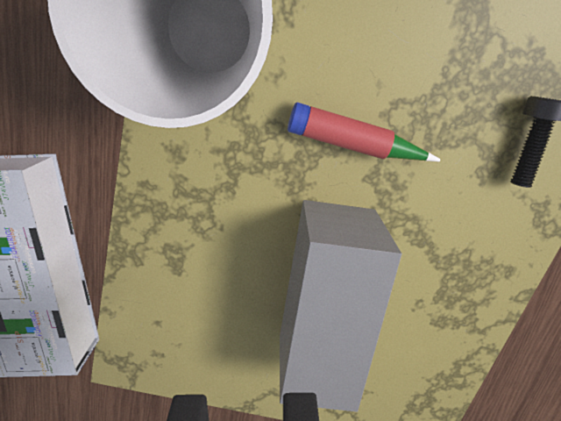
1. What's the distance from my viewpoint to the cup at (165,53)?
That's 205 millimeters.
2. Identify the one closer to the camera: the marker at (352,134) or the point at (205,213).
the marker at (352,134)
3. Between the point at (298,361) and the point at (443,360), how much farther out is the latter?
It's 76 millimeters farther away.
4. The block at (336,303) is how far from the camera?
The block at (336,303) sits about 211 millimeters away.
